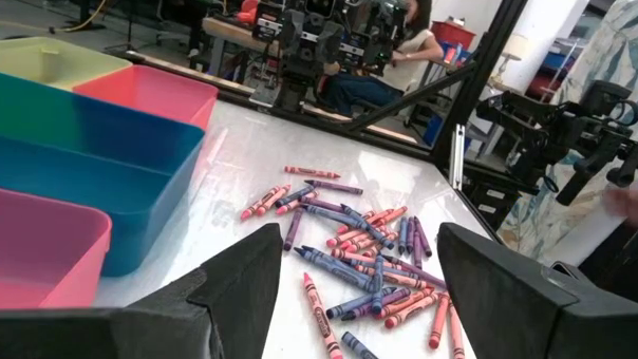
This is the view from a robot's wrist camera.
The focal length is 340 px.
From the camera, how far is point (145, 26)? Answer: 4.152 m
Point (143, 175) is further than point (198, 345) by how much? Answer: 0.353 m
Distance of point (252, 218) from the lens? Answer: 0.405 m
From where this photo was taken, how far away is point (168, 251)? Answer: 0.314 m
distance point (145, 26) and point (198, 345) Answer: 4.954 m
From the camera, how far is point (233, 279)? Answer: 0.070 m
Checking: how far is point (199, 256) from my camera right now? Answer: 0.323 m
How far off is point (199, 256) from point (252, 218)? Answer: 0.093 m
